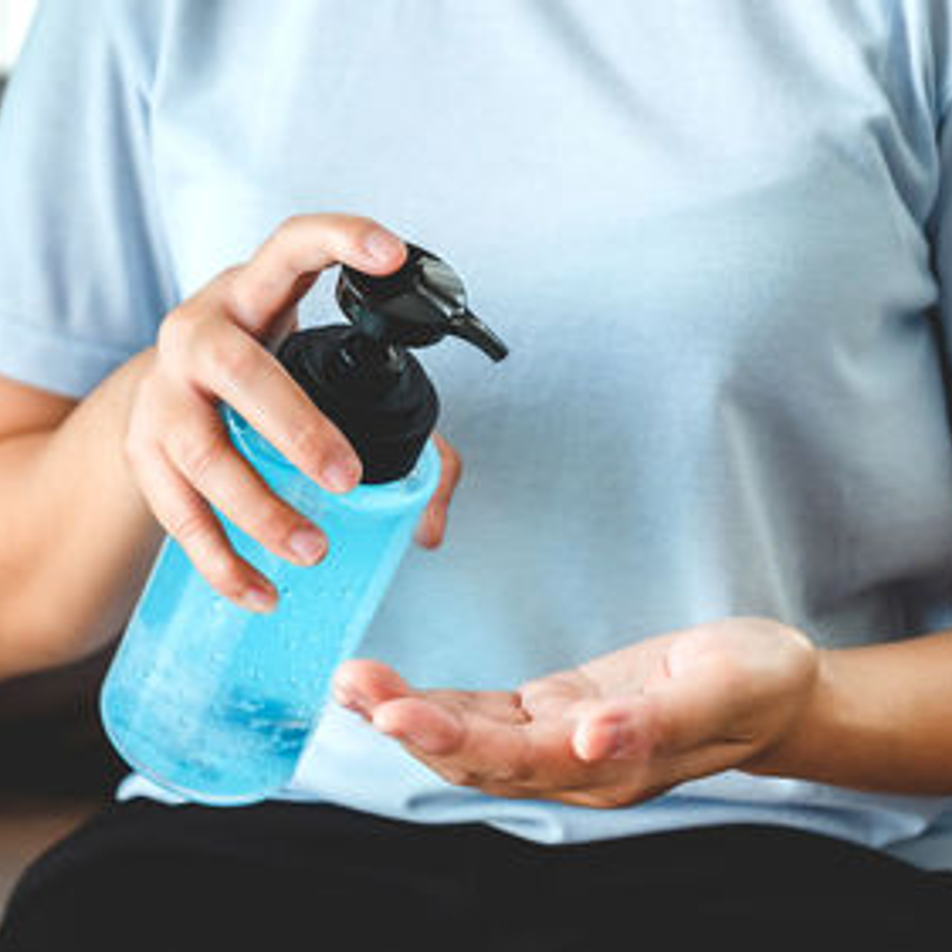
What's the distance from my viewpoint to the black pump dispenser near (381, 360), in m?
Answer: Around 0.71 meters
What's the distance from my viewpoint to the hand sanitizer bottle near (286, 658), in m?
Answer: Around 0.77 meters
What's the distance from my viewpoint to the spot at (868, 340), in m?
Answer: Around 0.84 meters
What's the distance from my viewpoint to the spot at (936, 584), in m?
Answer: Around 0.88 meters
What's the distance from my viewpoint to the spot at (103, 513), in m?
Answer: Around 0.84 meters
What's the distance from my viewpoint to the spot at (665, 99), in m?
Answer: Around 0.82 meters
